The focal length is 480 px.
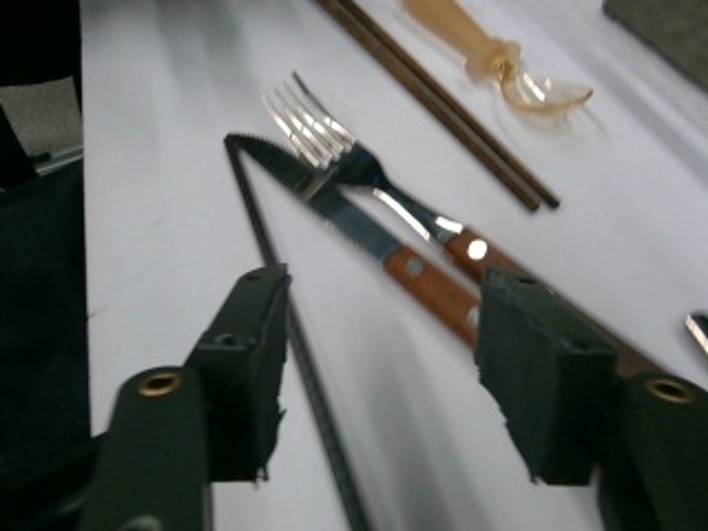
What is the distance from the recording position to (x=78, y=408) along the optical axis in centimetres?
24.2

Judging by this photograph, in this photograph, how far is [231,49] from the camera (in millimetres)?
262

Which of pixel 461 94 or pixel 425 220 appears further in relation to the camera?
pixel 461 94

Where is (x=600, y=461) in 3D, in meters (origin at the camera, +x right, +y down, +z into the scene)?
(0.036, 0.029, 0.072)

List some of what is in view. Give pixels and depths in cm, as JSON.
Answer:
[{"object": "tabletop", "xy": [142, 133], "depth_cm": 23.4}, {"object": "knife", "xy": [366, 237], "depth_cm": 17.8}]

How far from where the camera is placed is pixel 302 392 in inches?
6.09

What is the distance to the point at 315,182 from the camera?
197 millimetres

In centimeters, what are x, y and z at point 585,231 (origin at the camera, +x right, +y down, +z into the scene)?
(8.2, -1.2, 17.3)

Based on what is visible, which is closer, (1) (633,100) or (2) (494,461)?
(2) (494,461)

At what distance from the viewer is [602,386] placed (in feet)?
0.233

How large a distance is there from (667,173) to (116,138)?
0.797ft

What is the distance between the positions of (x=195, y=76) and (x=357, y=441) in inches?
8.16

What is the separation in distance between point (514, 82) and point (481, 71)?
1.5 centimetres

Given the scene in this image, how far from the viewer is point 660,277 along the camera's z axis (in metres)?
0.161

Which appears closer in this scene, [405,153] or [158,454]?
[158,454]

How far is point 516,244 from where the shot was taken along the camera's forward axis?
0.174 meters

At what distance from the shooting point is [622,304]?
0.157m

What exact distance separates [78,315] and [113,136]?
10.4 cm
